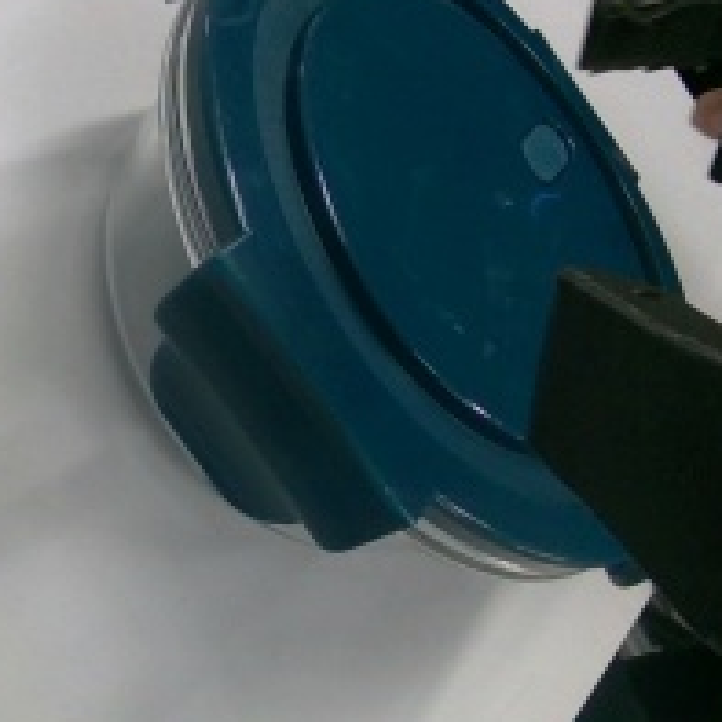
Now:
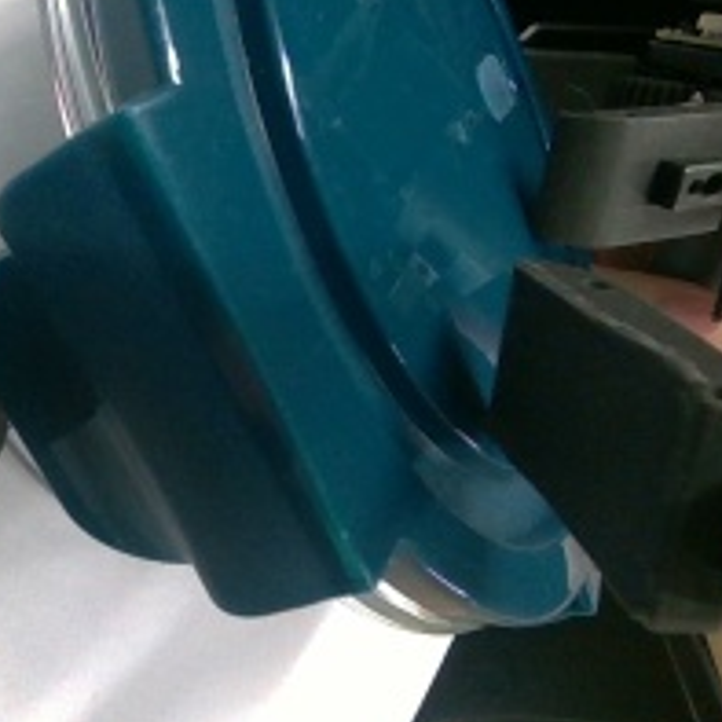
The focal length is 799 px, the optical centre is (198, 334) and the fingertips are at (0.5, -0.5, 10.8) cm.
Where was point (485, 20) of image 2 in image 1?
[536, 97]
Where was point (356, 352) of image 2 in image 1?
[399, 373]
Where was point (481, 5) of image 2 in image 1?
[533, 86]
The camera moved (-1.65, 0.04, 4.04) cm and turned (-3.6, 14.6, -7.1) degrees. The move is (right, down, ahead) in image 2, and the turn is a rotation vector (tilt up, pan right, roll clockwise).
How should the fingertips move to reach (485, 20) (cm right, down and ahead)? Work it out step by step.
Same point in image 1: (536, 97)
Lens distortion: small
Corrected for the turn = (536, 97) rotated by (3.6, -14.6, 7.1) degrees = (347, 90)
Disparity in x = 347 - 485 = -138 px
Pixels from centre = 347 - 198 = 149 px
Depth = (focal length × move right - pixels from centre × move ahead) / disparity = (799 × (-1.65) - 149 × 4.04) / (-138) = (-1318.35 - 601.96) / (-138) = -1920.31 / (-138) = 13.9 cm
Right of the camera = (x - centre x) × depth / focal length = (485 - 198) × 13.9 / 799 = 5.0 cm
Down from the camera = (y - centre y) × depth / focal length = (20 - 334) × 13.9 / 799 = -5.5 cm
From the fingertips = (right, down, depth) - fingertips = (5.0, -5.5, 13.9) - (0.5, -0.5, 10.8) = (4.5, -5.0, 3.1) cm
Between the fingers? no
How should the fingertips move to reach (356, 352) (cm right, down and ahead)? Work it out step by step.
Same point in image 1: (399, 373)
Lens distortion: small
Corrected for the turn = (399, 373) rotated by (3.6, -14.6, 7.1) degrees = (189, 334)
Disparity in x = 189 - 356 = -167 px
Pixels from centre = 189 - 198 = -9 px
Depth = (focal length × move right - pixels from centre × move ahead) / disparity = (799 × (-1.65) - (-9) × 4.04) / (-167) = (-1318.35 - (-36.36)) / (-167) = -1281.99 / (-167) = 7.7 cm
Right of the camera = (x - centre x) × depth / focal length = (356 - 198) × 7.7 / 799 = 1.5 cm
Down from the camera = (y - centre y) × depth / focal length = (352 - 334) × 7.7 / 799 = 0.2 cm
From the fingertips = (right, down, depth) - fingertips = (1.5, 0.2, 7.7) - (0.5, -0.5, 10.8) = (1.0, 0.7, -3.1) cm
Between the fingers? maybe
